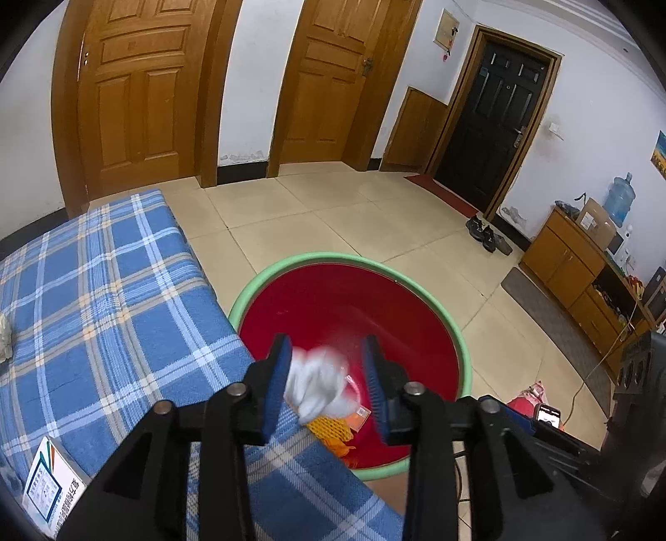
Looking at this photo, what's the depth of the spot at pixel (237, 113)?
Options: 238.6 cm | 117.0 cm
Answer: 117.0 cm
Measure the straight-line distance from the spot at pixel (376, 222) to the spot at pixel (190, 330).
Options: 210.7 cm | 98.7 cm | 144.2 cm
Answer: 144.2 cm
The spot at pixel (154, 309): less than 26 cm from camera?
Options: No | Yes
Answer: Yes
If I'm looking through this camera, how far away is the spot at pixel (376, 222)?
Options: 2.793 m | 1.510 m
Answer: 1.510 m
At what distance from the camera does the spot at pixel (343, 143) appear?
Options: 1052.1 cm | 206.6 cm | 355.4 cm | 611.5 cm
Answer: 206.6 cm
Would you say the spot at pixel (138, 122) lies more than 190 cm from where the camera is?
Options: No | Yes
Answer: No
